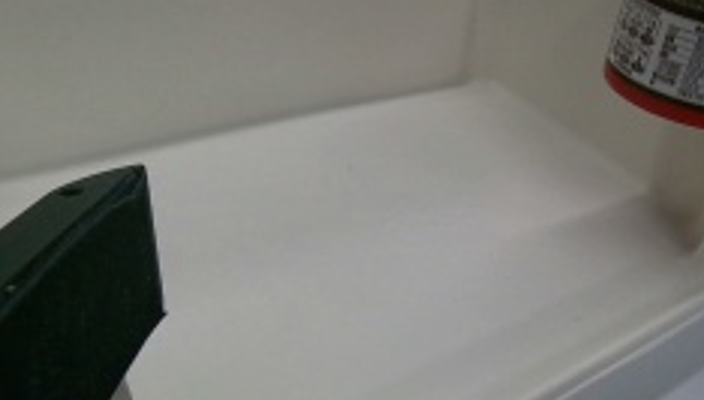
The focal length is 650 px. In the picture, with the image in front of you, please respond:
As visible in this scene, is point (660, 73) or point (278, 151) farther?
point (278, 151)

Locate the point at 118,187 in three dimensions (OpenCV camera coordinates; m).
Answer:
(-0.030, -0.002, 0.087)

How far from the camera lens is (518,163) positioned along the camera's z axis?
0.307 m

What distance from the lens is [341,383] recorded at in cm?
20.3

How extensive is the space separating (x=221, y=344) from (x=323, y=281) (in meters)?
0.044

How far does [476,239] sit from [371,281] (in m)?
0.051

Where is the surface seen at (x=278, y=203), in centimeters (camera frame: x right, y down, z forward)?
(-3.0, 0.1, 27.1)

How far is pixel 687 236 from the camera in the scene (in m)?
0.270

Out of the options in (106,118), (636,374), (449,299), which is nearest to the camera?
(636,374)

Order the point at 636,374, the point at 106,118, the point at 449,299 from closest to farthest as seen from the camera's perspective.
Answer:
the point at 636,374 → the point at 449,299 → the point at 106,118

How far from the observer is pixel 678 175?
279mm

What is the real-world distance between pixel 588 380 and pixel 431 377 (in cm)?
4.9

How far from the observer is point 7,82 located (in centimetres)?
25.1

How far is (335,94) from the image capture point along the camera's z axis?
1.082 ft

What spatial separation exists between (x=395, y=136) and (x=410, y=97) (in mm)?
42

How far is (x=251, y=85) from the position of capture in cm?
30.4

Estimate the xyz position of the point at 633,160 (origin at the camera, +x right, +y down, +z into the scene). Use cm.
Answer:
(13.3, -1.8, 29.8)

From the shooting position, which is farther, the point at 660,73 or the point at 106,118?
the point at 106,118

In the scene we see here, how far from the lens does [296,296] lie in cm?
23.0

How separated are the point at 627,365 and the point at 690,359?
46mm

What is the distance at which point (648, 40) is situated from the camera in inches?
8.31

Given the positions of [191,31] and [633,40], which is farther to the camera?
[191,31]

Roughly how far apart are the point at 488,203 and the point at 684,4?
11.4cm
